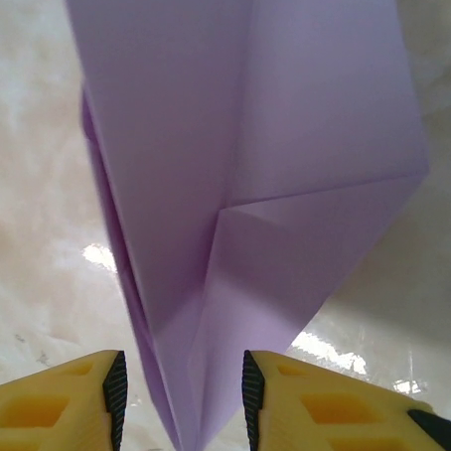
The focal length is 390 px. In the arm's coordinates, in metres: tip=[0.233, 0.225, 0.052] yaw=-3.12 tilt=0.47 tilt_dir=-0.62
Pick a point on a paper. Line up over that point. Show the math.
Paper: pixel (254, 128)
Where the gripper would land: (225, 315)
Offset right in the image ≈ 0.007 m
Offset up in the image ≈ 0.058 m
Image right, in the arm's axes = (cos(yaw), sin(yaw)) = (cos(-3.12), sin(-3.12)) = (-1.000, -0.022)
Image up, in the arm's axes = (-sin(yaw), cos(yaw)) = (0.022, -1.000)
Move = offset right * image right + offset up * image up = 0.007 * (-1.000, -0.022) + 0.058 * (0.022, -1.000) = (-0.006, -0.058) m
Goal = tip + move = (0.233, 0.225) + (-0.006, -0.058) = (0.227, 0.167) m
Distance to move = sqrt((-0.006)^2 + (-0.058)^2) = 0.058 m
Lined up before moving (within 0.02 m)? 0.058 >= 0.02, so no
